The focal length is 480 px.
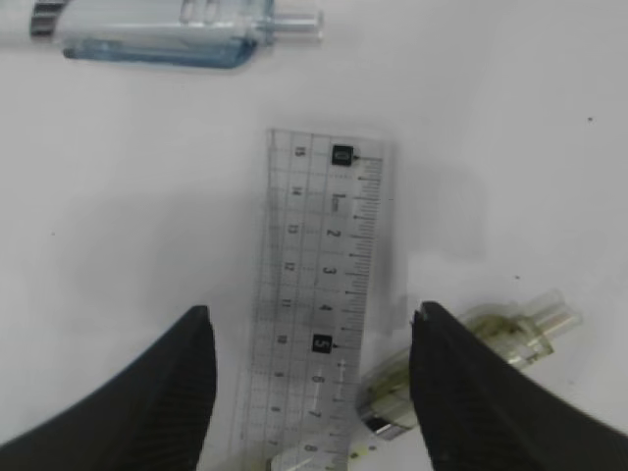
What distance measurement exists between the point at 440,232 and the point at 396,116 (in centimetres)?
3.3

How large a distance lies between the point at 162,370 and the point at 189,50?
0.229 feet

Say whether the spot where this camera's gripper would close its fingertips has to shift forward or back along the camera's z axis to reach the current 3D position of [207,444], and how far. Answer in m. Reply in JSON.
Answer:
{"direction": "forward", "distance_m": 0.024}

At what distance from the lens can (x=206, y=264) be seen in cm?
13.1

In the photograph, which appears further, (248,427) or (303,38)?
(248,427)

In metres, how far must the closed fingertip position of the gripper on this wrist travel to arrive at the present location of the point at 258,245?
0.024

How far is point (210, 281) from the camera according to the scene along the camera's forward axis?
0.434 feet

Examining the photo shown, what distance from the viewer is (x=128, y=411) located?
0.074 meters

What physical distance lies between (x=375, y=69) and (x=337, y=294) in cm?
5.9

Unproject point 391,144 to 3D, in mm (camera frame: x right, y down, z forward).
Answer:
(19, -18, 123)

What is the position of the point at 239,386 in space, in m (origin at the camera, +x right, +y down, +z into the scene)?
(-0.022, 0.049, 0.140)

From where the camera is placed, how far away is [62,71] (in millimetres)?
119

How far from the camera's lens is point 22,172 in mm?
126

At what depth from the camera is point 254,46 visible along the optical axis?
11.2cm

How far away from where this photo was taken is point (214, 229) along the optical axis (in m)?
0.129

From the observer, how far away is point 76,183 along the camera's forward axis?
0.414 ft

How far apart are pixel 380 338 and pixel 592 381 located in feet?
0.205

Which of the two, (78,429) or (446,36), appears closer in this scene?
(78,429)

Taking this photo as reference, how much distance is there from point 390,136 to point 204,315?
6.3 centimetres

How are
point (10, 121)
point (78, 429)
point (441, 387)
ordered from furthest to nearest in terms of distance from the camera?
1. point (10, 121)
2. point (441, 387)
3. point (78, 429)

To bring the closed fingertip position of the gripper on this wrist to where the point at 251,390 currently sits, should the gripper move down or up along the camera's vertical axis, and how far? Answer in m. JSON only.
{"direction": "down", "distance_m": 0.023}

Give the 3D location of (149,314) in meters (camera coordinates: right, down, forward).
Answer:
(-0.047, 0.027, 0.135)

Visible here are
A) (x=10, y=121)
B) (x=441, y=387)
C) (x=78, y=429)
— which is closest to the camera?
(x=78, y=429)

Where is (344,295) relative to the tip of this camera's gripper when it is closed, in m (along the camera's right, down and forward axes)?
(0.009, -0.004, 0.009)

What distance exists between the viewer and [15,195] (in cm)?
12.7

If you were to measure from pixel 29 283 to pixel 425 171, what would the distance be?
0.365ft

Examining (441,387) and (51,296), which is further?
(51,296)
